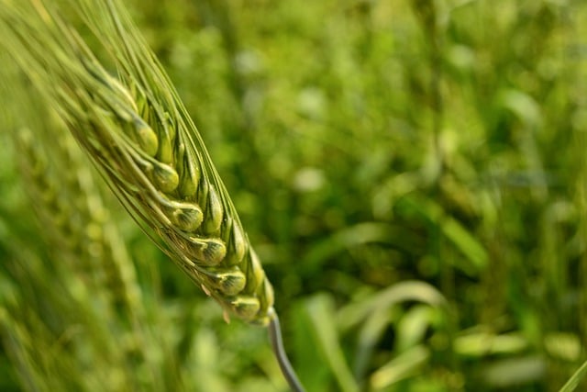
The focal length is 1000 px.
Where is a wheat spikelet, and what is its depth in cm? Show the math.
Pixel: (74, 214)
Endpoints: (32, 122), (131, 311)
Size in pixels = √((131 − 32)² + (311 − 122)²) = 213 px
Real size ≈ 5.8 cm
Depth = focal length × real size / size in pixels = 1000 × 5.8 / 213 = 27.2 cm
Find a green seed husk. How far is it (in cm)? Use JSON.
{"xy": [227, 281], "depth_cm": 18.3}
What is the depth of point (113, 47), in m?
0.172
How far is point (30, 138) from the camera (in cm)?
27.4
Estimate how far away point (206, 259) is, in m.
0.179
